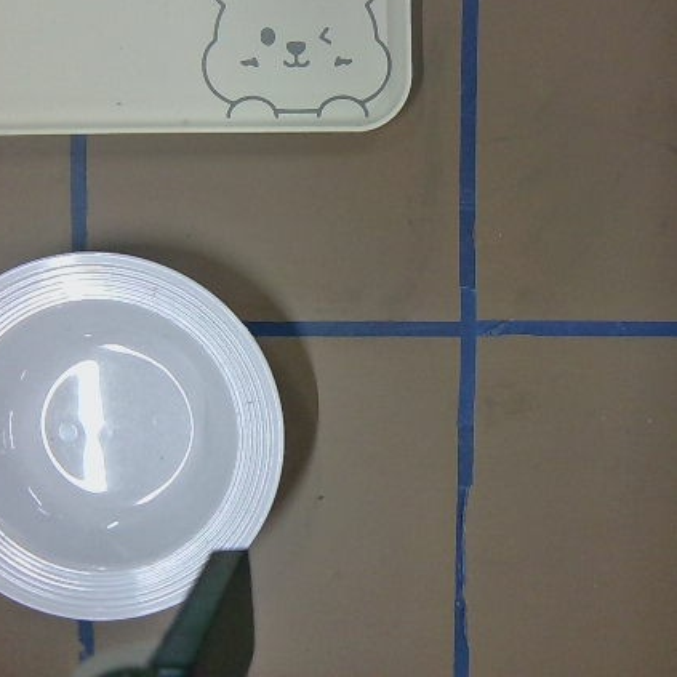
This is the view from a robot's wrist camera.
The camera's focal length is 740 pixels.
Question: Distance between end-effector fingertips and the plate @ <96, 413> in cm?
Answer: roughly 37.5 centimeters

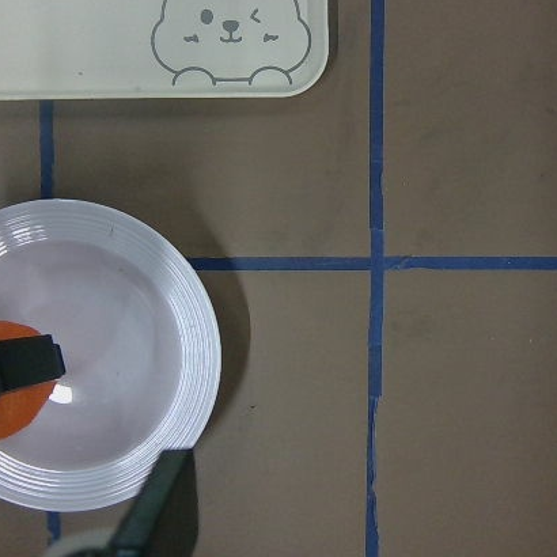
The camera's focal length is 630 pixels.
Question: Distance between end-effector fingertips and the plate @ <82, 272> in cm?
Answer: roughly 35.9 centimeters

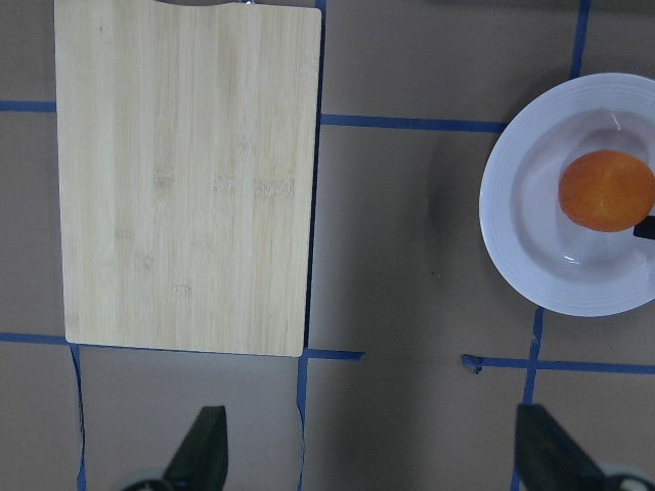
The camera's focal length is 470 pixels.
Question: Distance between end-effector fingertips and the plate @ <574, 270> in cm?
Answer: roughly 37.8 centimeters

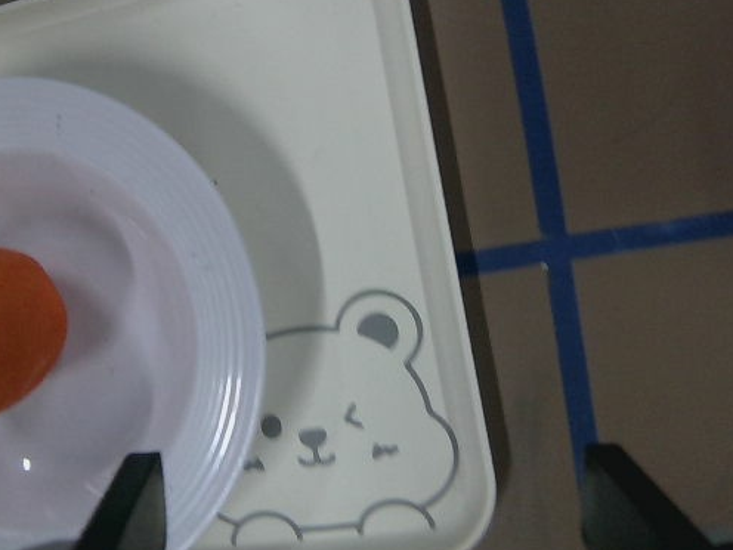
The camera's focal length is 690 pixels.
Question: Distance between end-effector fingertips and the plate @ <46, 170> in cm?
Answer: roughly 18.9 centimeters

